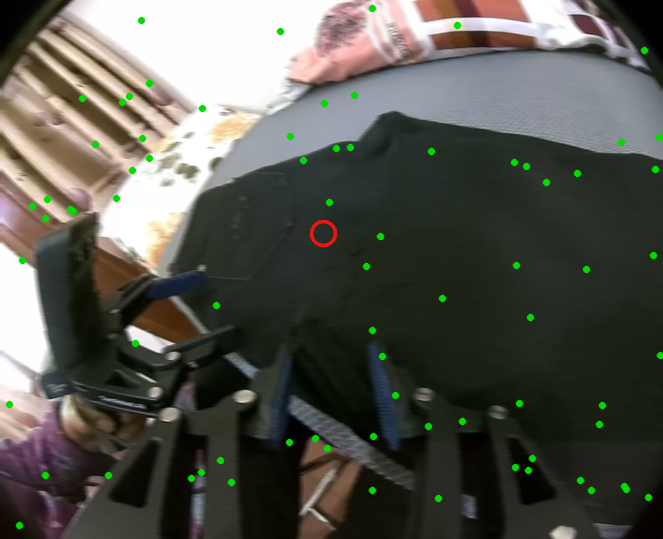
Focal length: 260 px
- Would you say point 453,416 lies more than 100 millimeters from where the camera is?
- no
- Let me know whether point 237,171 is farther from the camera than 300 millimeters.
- yes
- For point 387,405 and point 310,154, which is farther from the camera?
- point 310,154
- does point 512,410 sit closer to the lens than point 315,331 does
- yes
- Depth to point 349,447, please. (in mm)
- 114 millimeters
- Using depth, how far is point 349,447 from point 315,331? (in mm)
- 71 millimeters
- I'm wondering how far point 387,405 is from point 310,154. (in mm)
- 217 millimeters
